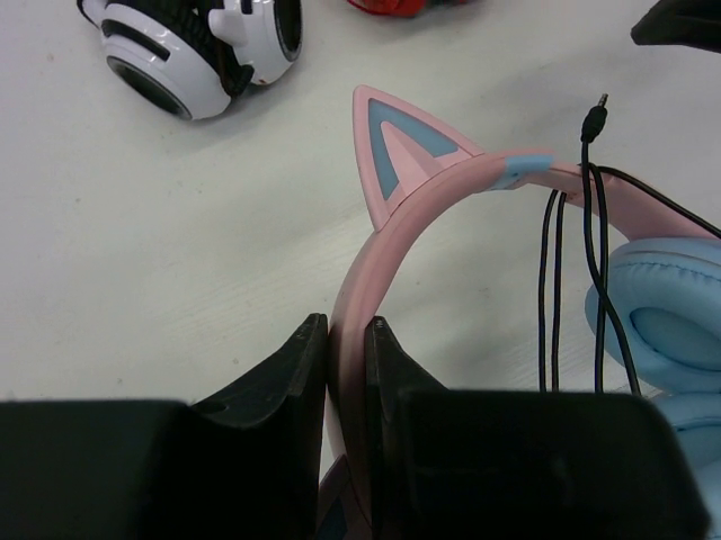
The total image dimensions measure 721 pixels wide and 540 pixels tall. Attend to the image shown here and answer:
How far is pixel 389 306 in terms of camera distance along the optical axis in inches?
13.89

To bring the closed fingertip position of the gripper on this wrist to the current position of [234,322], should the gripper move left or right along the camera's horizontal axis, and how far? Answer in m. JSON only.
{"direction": "left", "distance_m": 0.096}

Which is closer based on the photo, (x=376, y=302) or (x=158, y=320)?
(x=376, y=302)

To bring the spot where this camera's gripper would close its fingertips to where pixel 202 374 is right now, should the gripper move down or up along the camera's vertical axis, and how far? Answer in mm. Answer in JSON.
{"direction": "down", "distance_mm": 61}

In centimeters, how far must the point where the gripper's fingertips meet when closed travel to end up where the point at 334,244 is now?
21.3

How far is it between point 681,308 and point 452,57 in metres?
0.29

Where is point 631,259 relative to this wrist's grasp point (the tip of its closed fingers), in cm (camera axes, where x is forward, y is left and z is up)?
(3.9, -12.2, 2.3)

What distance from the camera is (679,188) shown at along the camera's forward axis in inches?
14.51

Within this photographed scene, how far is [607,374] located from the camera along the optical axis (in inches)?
13.79

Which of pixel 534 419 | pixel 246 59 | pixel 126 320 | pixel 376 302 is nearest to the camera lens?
pixel 534 419

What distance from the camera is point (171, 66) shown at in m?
0.29

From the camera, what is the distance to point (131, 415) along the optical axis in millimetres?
34

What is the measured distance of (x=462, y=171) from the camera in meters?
0.15

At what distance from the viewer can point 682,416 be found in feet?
0.58

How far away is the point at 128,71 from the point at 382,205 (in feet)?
0.86

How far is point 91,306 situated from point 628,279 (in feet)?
1.21

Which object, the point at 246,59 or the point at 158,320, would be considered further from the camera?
the point at 158,320

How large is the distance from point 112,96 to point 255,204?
6.14 inches

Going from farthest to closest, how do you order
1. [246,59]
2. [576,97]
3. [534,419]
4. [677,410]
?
[576,97]
[246,59]
[677,410]
[534,419]

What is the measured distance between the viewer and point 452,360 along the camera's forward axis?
349 millimetres

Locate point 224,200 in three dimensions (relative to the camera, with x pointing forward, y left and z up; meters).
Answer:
(0.360, 0.114, 0.061)

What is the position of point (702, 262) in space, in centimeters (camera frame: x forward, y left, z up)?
(16.8, -13.1, 0.5)

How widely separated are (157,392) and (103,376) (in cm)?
4.5

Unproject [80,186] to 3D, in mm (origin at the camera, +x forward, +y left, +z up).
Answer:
(359, 234, 74)

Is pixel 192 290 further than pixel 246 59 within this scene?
Yes

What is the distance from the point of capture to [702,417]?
174 millimetres

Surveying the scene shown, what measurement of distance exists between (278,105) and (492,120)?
0.18 m
